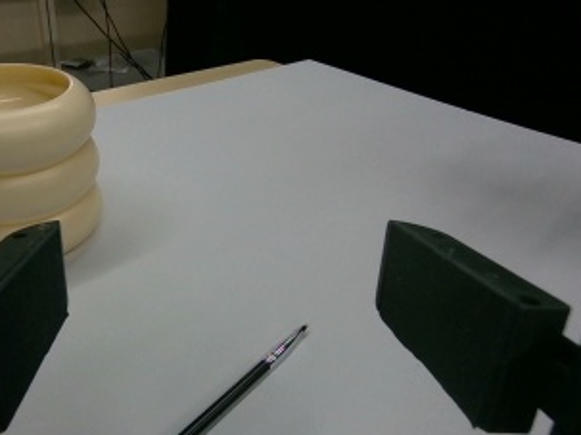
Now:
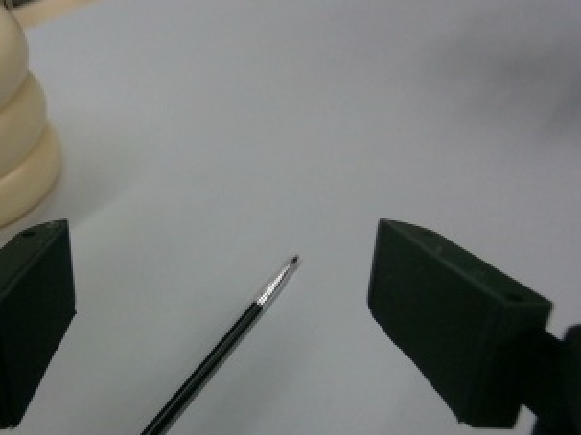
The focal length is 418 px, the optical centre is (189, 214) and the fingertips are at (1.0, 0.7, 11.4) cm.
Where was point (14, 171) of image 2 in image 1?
[58, 215]
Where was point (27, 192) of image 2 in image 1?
[68, 235]
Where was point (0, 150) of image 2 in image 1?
[54, 194]
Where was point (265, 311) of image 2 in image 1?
[273, 369]
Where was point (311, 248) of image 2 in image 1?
[321, 319]
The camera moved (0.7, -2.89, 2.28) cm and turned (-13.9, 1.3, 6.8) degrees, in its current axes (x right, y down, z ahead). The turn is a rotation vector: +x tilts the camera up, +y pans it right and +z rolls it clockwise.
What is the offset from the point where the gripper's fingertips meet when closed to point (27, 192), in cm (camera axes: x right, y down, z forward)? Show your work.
Same point in image 1: (68, 235)
Lens distortion: small
With the camera's turn undone = (68, 235) rotated by (13.9, -1.3, -6.8) degrees = (53, 148)
Parallax in y = 148 − 192 = -44 px
Pixels from centre = 148 − 214 = -66 px
Depth = (focal length × move down − pixels from centre × move ahead) ÷ parallax = (418 × (-2.89) − (-66) × 2.28) ÷ (-44) = (-1208.02 − (-150.48)) ÷ (-44) = -1057.54 ÷ (-44) = 24.0 cm
Right of the camera = (x − centre x) × depth ÷ focal length = (27 − 189) × 24.0 ÷ 418 = -9.3 cm
Down from the camera = (y − centre y) × depth ÷ focal length = (192 − 214) × 24.0 ÷ 418 = -1.3 cm
Offset = (right, down, depth) − fingertips = (-9.3, -1.3, 24.0) − (1.0, 0.7, 11.4) = (-10.3, -2.0, 12.6) cm
Would closing now pinch that exact spot? no
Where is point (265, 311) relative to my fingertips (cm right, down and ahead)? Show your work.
Same point in image 1: (273, 369)
Lens distortion: small
With the camera's turn undone = (273, 369) rotated by (13.9, -1.3, -6.8) degrees = (270, 251)
Parallax in y = 251 − 311 = -60 px
Pixels from centre = 251 − 214 = 37 px
Depth = (focal length × move down − pixels from centre × move ahead) ÷ parallax = (418 × (-2.89) − 37 × 2.28) ÷ (-60) = (-1208.02 − 84.36) ÷ (-60) = -1292.38 ÷ (-60) = 21.5 cm
Right of the camera = (x − centre x) × depth ÷ focal length = (265 − 189) × 21.5 ÷ 418 = 3.9 cm
Down from the camera = (y − centre y) × depth ÷ focal length = (311 − 214) × 21.5 ÷ 418 = 5.0 cm
Offset = (right, down, depth) − fingertips = (3.9, 5.0, 21.5) − (1.0, 0.7, 11.4) = (2.9, 4.3, 10.1) cm
Would closing now pinch that exact spot? no
